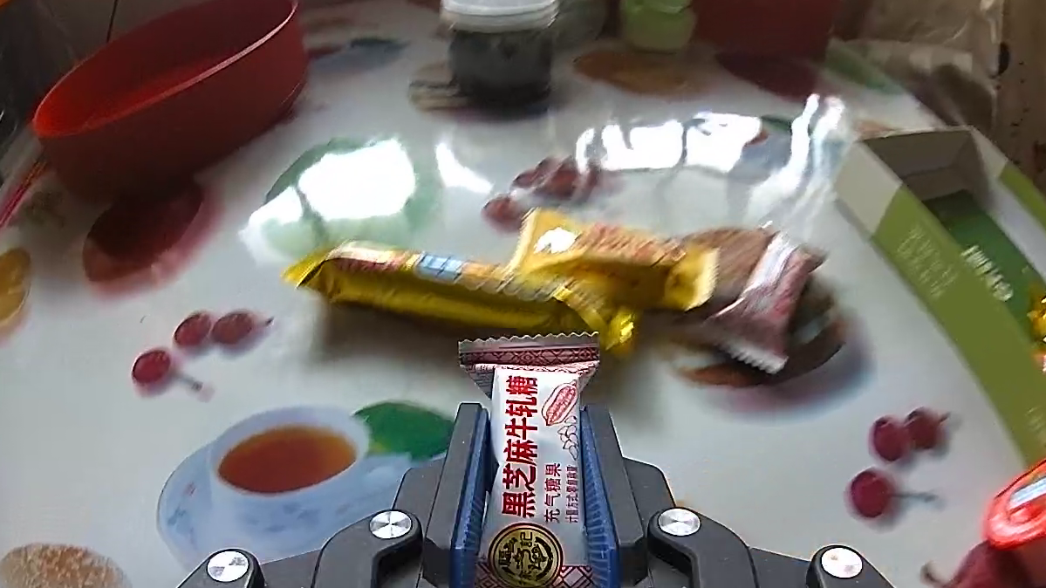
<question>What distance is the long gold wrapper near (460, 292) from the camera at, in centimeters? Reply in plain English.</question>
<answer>Around 18.9cm.</answer>
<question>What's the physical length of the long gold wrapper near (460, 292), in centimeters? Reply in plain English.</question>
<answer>My estimate is 13.3cm.</answer>
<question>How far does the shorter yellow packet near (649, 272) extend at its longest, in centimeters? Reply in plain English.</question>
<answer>Approximately 8.2cm.</answer>
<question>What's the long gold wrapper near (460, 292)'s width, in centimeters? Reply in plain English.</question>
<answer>2.3cm</answer>
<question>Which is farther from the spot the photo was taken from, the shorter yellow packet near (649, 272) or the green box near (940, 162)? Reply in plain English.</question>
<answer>The more distant is the green box.</answer>
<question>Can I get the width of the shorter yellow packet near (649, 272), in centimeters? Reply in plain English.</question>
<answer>It measures about 2.6cm.</answer>
